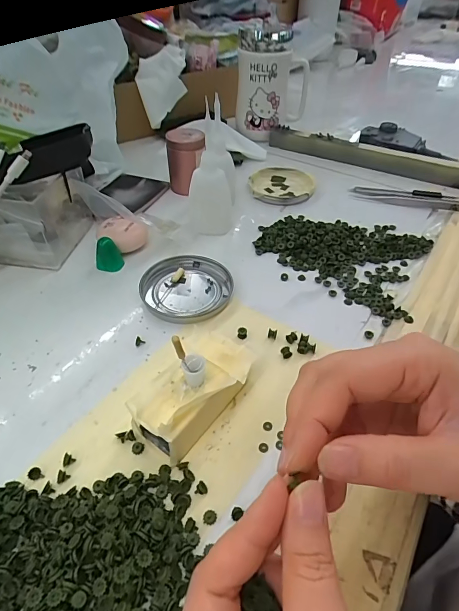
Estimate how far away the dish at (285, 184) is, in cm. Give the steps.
Edge pixels: (248, 184), (315, 188)
True span ≈ 8.3 cm
Apparent span = sqrt((315 - 248)^2 + (188 - 184)^2) = 67 px
Focal length ≈ 380 px
Distance = focal length * true span / apparent span = 380 * 8.3 / 67 = 47.1 cm
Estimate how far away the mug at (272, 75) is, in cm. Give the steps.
Edge pixels: (270, 25), (264, 142)
True span ≈ 17.1 cm
Apparent span = sqrt((270 - 264)^2 + (142 - 25)^2) = 117 px
Distance = focal length * true span / apparent span = 380 * 17.1 / 117 = 55.5 cm
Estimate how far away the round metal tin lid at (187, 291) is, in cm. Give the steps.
Edge pixels: (138, 289), (233, 289)
True span ≈ 8.4 cm
Apparent span = 233 - 138 = 95 px
Distance = focal length * true span / apparent span = 380 * 8.4 / 95 = 33.6 cm
